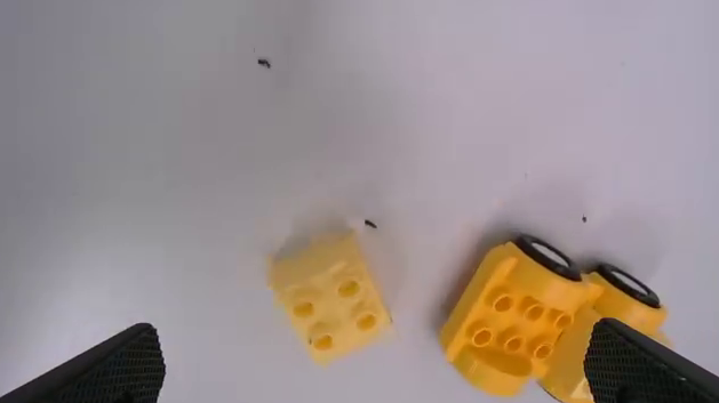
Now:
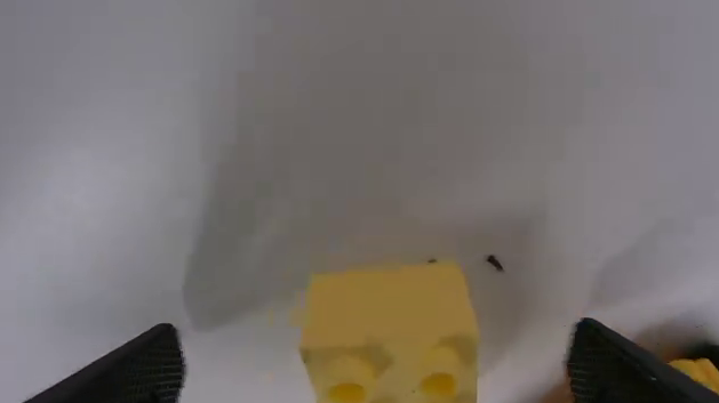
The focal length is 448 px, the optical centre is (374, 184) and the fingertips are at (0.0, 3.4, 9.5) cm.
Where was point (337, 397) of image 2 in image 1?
[300, 313]
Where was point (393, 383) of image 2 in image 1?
[328, 296]
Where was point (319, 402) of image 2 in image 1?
[292, 319]
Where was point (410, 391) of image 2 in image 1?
[338, 298]
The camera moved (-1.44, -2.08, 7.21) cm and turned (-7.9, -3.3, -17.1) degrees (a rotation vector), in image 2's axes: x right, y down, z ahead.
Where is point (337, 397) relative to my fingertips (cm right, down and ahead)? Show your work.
Match in image 1: (300, 313)
Lens distortion: small
Corrected for the turn = (300, 313) rotated by (7.9, 3.3, 17.1) degrees = (303, 226)
Disparity in y = 226 - 397 = -171 px
Pixels from centre = 226 - 184 = 42 px
Depth = (focal length · move down - pixels from centre · move ahead) / disparity = (448 · (-2.08) - 42 · 7.21) / (-171) = (-931.84 - 302.82) / (-171) = -1234.66 / (-171) = 7.2 cm
Right of the camera = (x - centre x) · depth / focal length = (337 - 374) · 7.2 / 448 = -0.6 cm
Down from the camera = (y - centre y) · depth / focal length = (397 - 184) · 7.2 / 448 = 3.4 cm
Offset = (right, down, depth) - fingertips = (-0.6, 3.4, 7.2) - (0.0, 3.4, 9.5) = (-0.6, 0.0, -2.3) cm
Between the fingers? yes
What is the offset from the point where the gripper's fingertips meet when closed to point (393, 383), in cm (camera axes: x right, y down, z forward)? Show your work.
Match in image 1: (328, 296)
Lens distortion: small
Corrected for the turn = (328, 296) rotated by (7.9, 3.3, 17.1) degrees = (333, 219)
Disparity in y = 219 - 383 = -164 px
Pixels from centre = 219 - 184 = 35 px
Depth = (focal length · move down - pixels from centre · move ahead) / disparity = (448 · (-2.08) - 35 · 7.21) / (-164) = (-931.84 - 252.35) / (-164) = -1184.19 / (-164) = 7.2 cm
Right of the camera = (x - centre x) · depth / focal length = (393 - 374) · 7.2 / 448 = 0.3 cm
Down from the camera = (y - centre y) · depth / focal length = (383 - 184) · 7.2 / 448 = 3.2 cm
Offset = (right, down, depth) - fingertips = (0.3, 3.2, 7.2) - (0.0, 3.4, 9.5) = (0.3, -0.2, -2.3) cm
Between the fingers? maybe
